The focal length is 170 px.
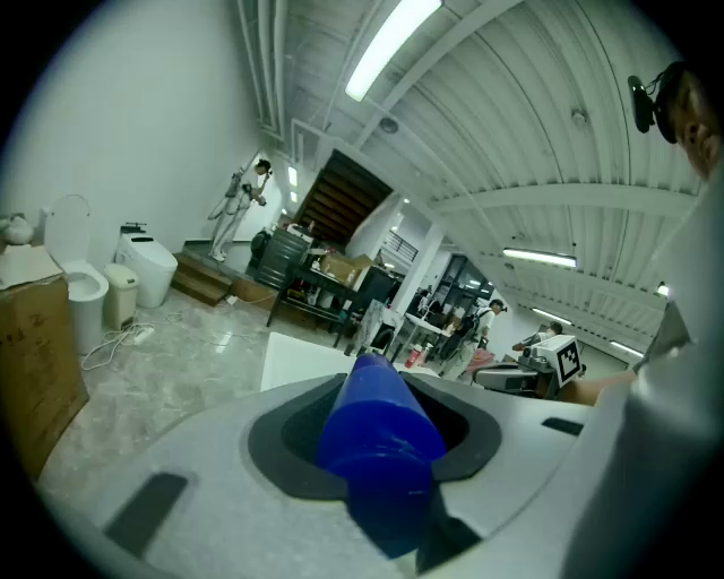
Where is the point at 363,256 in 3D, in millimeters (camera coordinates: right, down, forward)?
(-65, -573, 2920)

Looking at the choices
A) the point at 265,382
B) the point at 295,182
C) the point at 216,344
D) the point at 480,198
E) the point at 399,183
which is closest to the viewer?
the point at 265,382

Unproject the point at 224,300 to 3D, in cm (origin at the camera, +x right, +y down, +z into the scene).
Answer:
(-178.7, 13.8, 178.0)

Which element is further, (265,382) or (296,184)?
(296,184)

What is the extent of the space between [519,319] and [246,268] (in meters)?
8.24

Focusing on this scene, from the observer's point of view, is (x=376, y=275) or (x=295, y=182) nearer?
(x=376, y=275)

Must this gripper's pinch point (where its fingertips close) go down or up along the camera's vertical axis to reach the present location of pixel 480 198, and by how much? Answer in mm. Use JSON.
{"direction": "up", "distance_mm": 1315}

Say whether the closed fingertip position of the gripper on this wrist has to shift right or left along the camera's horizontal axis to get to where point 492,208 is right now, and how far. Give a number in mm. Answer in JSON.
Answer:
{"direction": "right", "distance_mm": 1873}

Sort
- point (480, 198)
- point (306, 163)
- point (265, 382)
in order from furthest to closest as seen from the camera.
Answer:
point (306, 163), point (480, 198), point (265, 382)

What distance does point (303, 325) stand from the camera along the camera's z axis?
245.2cm

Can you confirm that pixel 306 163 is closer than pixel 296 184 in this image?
Yes

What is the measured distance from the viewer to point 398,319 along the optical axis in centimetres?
257.6

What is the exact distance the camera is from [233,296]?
1942 mm

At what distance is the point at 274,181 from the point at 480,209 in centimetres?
502.6

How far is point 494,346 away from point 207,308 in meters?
8.00

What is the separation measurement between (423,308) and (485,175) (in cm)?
285.3

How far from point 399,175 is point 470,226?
1.66 meters

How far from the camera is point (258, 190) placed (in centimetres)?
216.7

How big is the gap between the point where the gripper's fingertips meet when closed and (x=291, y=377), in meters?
0.82

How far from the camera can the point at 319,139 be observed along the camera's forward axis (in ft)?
6.87

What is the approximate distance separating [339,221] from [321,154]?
1472 millimetres

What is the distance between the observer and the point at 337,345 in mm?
2397

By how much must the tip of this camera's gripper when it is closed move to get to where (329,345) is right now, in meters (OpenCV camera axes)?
(-0.531, 0.729, 2.172)

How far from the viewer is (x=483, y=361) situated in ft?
10.50

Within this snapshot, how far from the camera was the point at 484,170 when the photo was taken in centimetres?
158.9

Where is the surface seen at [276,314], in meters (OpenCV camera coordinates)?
(-1.297, 0.368, 2.266)

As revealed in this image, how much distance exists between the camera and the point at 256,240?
2588 mm
